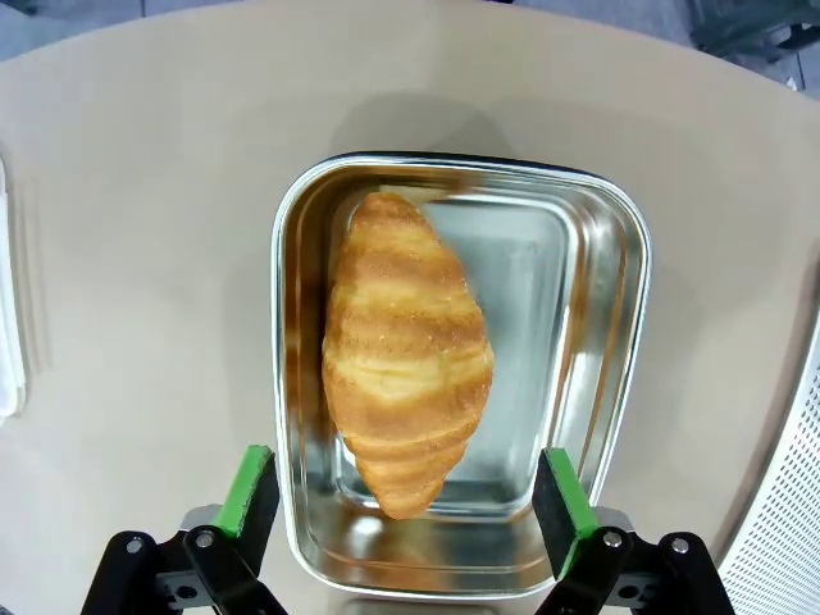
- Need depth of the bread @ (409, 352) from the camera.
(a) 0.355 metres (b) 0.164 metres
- (b)
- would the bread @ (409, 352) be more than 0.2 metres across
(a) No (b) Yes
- (a)
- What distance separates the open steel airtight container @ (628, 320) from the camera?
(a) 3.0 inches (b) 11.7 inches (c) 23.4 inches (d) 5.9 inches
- (d)
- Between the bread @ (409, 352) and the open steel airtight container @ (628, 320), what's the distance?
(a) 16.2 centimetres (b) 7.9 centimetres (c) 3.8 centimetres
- (b)
